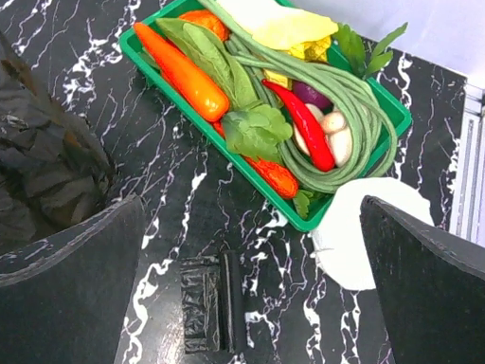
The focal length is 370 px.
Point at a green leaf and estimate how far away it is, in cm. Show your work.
Position in the image: (380, 62)
Edge pixels: (366, 70), (392, 54)
Size in the image = sqrt((392 - 366)^2 + (70 - 54)^2) = 31 px
Actual size ≈ 4.1 cm
Depth = focal length * actual size / size in the image = 370 * 4.1 / 31 = 48.9 cm
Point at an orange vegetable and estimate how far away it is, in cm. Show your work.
Position in the image: (186, 78)
Edge pixels: (168, 80), (189, 59)
Size in the image = sqrt((189 - 168)^2 + (80 - 59)^2) = 30 px
Actual size ≈ 4.1 cm
Depth = focal length * actual size / size in the image = 370 * 4.1 / 30 = 50.6 cm
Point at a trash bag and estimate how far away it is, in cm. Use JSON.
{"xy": [32, 173], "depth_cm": 24.3}
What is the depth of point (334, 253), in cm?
45.5
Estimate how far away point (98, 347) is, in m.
0.103
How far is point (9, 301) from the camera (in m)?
0.065
